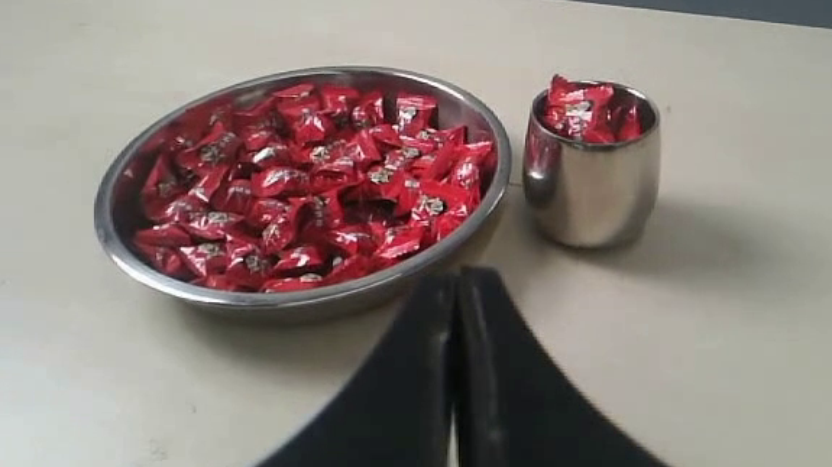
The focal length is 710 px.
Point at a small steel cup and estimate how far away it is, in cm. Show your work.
Pixel: (591, 193)
Opposite edges: (523, 164), (659, 164)
Apparent size = 659 - 523 = 136 px
Actual size ≈ 7.1 cm
Depth = focal length × actual size / apparent size = 710 × 7.1 / 136 = 37.1 cm
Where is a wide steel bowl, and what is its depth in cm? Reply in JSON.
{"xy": [123, 256], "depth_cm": 34.8}
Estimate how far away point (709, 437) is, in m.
0.299
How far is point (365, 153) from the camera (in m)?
0.447
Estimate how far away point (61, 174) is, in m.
0.481
